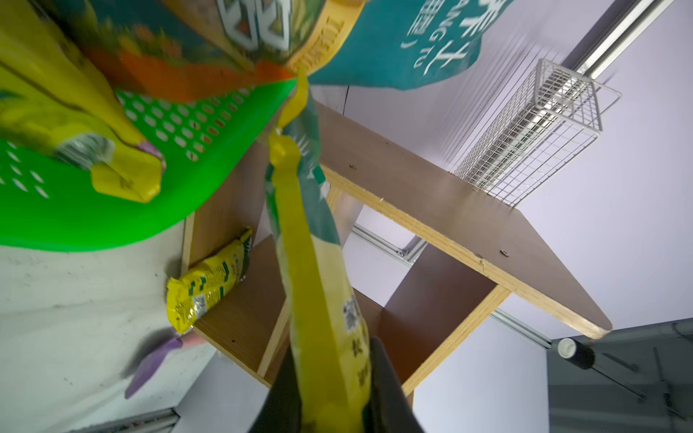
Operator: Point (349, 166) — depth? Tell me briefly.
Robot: Point (349, 166) appears at a camera distance of 23 cm.
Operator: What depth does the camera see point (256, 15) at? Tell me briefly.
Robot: The image puts point (256, 15) at a depth of 10 cm.
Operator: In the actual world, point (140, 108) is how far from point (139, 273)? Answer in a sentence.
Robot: Taking depth into account, point (140, 108) and point (139, 273) are 22 cm apart.
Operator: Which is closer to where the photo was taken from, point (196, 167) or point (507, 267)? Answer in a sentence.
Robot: Out of point (196, 167) and point (507, 267), closest to the camera is point (196, 167).
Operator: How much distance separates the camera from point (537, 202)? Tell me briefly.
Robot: The camera is separated from point (537, 202) by 56 cm.
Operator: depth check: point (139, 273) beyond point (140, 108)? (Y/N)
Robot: Y.
